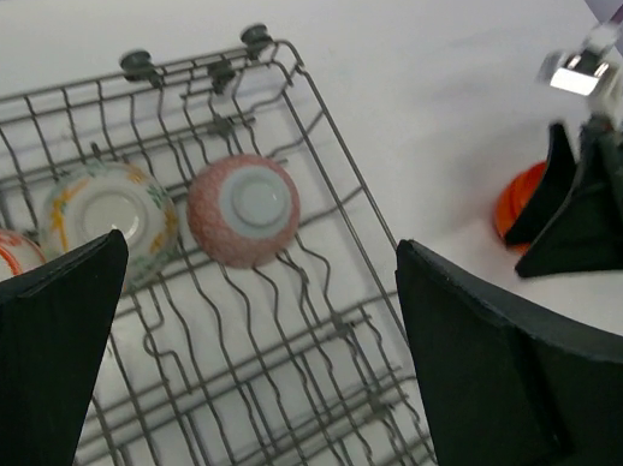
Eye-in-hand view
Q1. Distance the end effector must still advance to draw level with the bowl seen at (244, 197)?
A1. 0.186 meters.

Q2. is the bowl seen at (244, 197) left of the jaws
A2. Yes.

